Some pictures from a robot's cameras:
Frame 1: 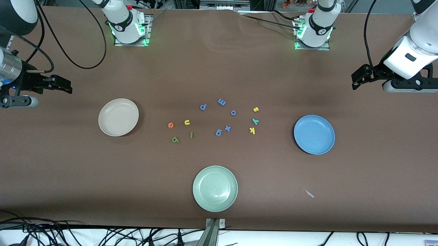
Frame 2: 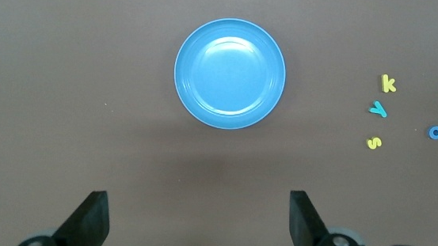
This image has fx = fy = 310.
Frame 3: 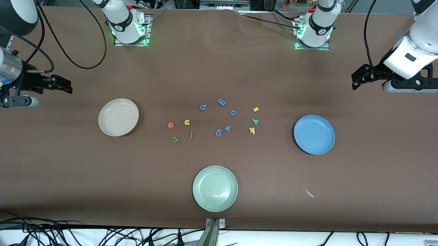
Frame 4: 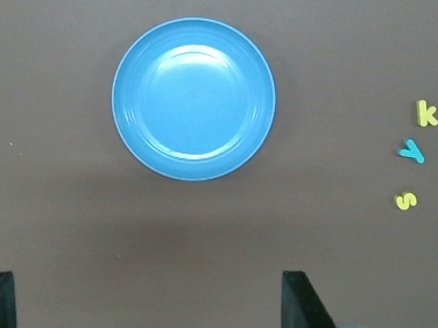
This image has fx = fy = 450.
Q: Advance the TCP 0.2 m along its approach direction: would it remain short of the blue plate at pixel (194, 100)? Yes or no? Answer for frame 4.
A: yes
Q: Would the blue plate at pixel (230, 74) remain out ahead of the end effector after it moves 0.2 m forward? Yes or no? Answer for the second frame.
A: yes
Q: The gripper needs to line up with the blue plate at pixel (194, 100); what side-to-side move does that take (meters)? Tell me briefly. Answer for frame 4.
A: For the blue plate at pixel (194, 100): 0.030 m right.
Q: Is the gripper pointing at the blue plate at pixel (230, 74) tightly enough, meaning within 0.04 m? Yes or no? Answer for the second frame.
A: no
